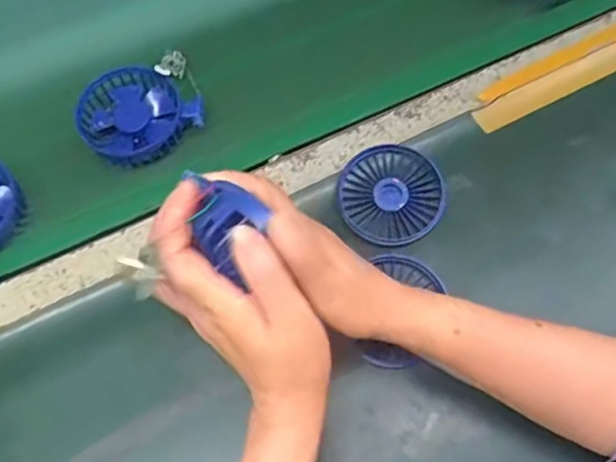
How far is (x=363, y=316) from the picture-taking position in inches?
14.55

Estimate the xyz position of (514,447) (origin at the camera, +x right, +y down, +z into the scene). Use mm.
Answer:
(153, 161, 444)

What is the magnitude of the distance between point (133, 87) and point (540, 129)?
36.1 centimetres

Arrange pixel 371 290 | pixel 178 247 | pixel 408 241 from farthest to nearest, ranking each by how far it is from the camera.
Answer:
1. pixel 408 241
2. pixel 371 290
3. pixel 178 247

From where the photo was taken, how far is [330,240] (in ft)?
1.220

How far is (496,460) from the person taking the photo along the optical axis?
0.445 m

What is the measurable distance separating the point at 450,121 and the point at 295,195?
0.499ft

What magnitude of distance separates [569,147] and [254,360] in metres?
0.347

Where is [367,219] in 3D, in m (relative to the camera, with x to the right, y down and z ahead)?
(0.049, -0.010, 0.506)

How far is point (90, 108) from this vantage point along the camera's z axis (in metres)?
0.551

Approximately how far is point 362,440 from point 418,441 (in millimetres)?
43

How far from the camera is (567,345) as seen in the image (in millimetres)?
382

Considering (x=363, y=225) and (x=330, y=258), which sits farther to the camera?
(x=363, y=225)

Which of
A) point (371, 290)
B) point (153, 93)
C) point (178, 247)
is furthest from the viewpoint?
point (153, 93)

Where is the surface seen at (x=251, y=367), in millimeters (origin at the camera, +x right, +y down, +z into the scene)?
(-32, 77, 347)

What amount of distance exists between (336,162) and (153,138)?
159mm

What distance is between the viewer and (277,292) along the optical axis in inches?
13.35

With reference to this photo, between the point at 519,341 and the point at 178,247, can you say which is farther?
the point at 519,341

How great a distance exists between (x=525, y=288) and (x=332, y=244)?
0.257 meters

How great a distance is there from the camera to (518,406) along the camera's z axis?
404 mm

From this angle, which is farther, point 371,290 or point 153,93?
point 153,93

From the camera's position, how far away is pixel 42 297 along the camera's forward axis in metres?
0.498

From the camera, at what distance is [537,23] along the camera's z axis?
0.608 meters
